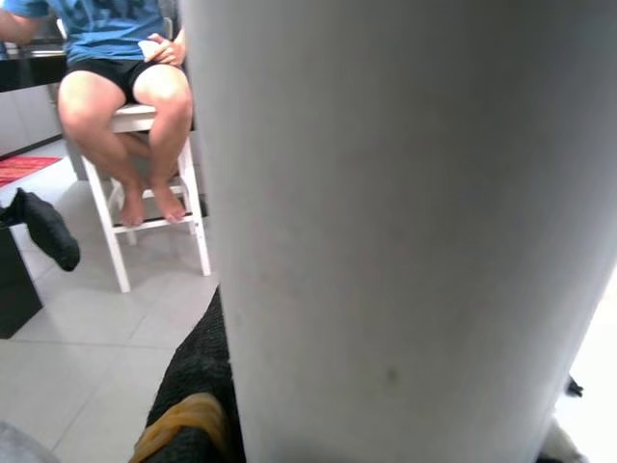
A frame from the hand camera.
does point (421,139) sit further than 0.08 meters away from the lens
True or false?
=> False.
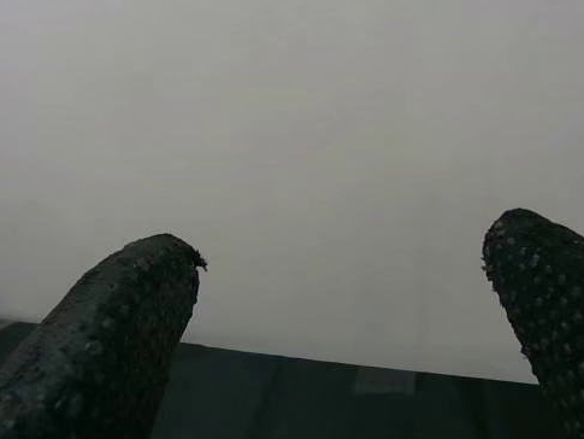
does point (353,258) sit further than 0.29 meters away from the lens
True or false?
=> True.
